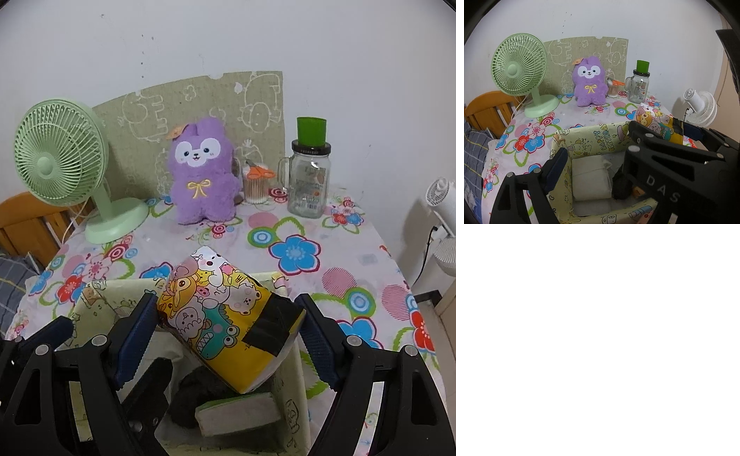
> Distance of the paper-wrapped box located at [596, 138] relative to the white tissue pack located at [590, 179]?
7.7 centimeters.
> Is the paper-wrapped box located at [596, 138] further away from the camera than the white tissue pack located at [590, 179]? (Y/N)
Y.
> i need the depth for point [611, 161]
22.2 centimeters.
> Please determine whether point [530, 96] is closer to the camera than point [610, 151]. (Y/N)
N.
> Find the distance between point [541, 129] and the camera.
30.8 centimeters.
> Of point [590, 95] and point [600, 132], which sits deeper in the scene?
Point [590, 95].
